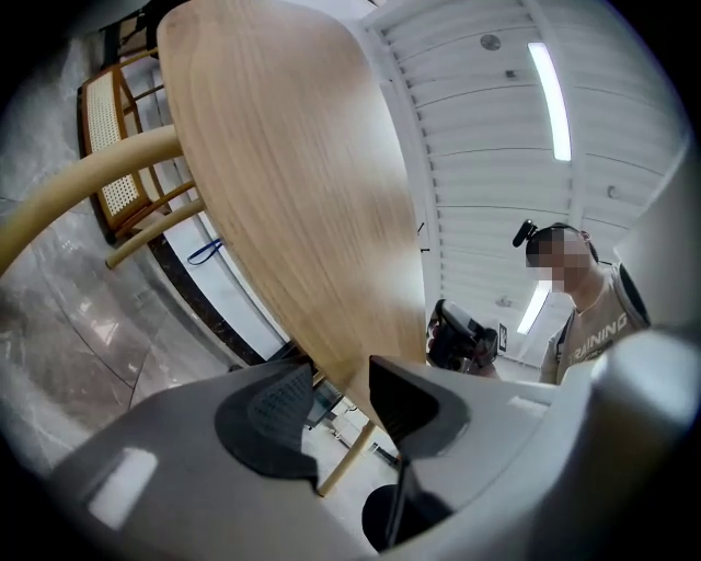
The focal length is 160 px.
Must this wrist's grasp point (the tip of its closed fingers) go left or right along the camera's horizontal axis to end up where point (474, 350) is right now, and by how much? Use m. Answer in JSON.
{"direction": "right", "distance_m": 0.231}

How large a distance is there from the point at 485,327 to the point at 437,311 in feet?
0.373

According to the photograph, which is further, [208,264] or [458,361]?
[208,264]

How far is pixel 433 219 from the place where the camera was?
2.344m

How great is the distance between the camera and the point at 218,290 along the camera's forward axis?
0.783 meters

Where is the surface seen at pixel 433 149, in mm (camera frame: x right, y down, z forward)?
(1214, -1831, 1841)

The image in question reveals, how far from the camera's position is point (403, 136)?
1748 mm

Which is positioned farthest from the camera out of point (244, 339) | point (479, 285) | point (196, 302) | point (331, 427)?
point (479, 285)

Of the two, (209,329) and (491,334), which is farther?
(209,329)

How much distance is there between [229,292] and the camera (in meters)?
0.824

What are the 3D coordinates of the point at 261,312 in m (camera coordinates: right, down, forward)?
(-0.543, 0.217, 0.962)

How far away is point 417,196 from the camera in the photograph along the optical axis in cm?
218.6

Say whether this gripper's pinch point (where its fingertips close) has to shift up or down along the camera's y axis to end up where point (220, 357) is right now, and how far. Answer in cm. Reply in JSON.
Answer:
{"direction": "down", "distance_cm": 35.9}

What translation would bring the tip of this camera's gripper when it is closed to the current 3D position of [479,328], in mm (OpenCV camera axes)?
(237, 39, 144)

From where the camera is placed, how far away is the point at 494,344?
0.779 ft

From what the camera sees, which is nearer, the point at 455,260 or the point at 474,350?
the point at 474,350

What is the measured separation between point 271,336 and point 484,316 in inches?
147.75

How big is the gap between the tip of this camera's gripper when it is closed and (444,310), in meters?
0.216

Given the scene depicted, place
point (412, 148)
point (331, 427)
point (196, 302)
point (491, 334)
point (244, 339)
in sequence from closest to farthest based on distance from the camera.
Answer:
point (491, 334) < point (196, 302) < point (244, 339) < point (331, 427) < point (412, 148)

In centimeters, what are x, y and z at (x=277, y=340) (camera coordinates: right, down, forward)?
(-49.0, 43.4, 107.1)

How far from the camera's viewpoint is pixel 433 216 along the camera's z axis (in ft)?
7.595

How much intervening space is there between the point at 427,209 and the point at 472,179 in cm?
77.9

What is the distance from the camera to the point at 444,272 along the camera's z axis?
2.943m

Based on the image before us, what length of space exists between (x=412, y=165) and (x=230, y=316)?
8.635ft

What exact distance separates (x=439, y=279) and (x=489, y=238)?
1.199 m

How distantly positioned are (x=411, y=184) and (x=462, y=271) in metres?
1.780

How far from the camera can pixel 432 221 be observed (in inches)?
92.37
